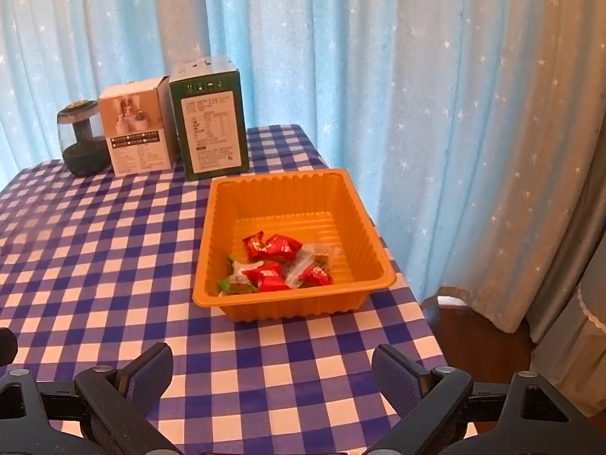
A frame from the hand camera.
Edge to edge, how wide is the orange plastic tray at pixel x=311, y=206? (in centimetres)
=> 21.6 cm
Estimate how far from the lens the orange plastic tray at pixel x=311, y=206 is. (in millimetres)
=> 604 mm
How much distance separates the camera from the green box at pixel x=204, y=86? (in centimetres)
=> 61.5 cm
